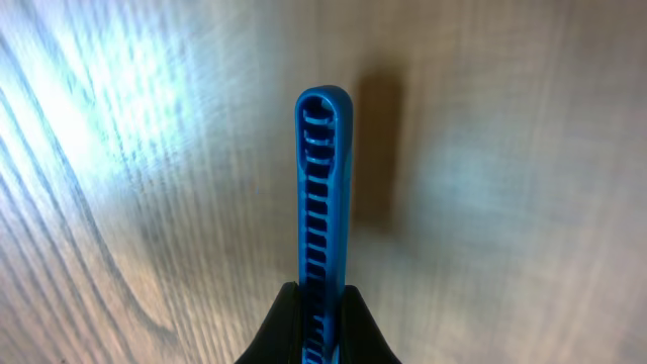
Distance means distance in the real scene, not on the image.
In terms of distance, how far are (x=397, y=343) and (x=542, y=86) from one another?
9.7 centimetres

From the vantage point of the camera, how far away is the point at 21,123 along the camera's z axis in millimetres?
93

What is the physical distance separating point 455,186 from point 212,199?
73 mm

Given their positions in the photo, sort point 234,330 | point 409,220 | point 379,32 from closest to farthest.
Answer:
point 379,32
point 409,220
point 234,330

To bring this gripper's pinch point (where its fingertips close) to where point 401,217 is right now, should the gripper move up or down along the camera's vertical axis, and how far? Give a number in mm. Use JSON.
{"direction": "up", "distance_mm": 23}

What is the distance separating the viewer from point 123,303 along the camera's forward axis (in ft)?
0.394

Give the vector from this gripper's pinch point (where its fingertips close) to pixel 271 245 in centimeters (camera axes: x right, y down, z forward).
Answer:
(-1.6, -1.4, 1.1)

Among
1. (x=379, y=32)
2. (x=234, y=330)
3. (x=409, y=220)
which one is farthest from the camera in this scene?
(x=234, y=330)

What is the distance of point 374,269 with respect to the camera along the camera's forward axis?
0.109 metres

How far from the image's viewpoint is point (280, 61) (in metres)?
0.084

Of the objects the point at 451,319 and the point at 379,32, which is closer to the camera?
the point at 379,32

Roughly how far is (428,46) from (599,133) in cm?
5.4

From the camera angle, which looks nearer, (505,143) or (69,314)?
(505,143)

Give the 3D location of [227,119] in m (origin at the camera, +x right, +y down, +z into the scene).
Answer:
(-0.027, -0.017, 0.091)

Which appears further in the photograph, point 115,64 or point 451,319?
point 451,319

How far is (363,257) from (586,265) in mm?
73

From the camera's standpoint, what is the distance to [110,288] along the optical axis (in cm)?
11.7

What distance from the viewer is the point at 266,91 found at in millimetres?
87

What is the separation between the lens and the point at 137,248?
10.9 centimetres

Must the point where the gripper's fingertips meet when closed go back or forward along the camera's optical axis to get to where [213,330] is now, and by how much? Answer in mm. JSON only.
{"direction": "forward", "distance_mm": 28}

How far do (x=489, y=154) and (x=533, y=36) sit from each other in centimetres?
3.1

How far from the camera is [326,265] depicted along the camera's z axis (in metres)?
0.079

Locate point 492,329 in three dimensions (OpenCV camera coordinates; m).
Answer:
(0.061, 0.053, 0.117)

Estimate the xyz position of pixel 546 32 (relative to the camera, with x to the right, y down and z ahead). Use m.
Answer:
(0.054, -0.037, 0.079)

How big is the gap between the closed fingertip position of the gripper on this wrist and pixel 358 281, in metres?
0.020

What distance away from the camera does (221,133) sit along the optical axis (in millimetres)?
92

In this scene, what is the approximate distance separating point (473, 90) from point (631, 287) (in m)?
0.089
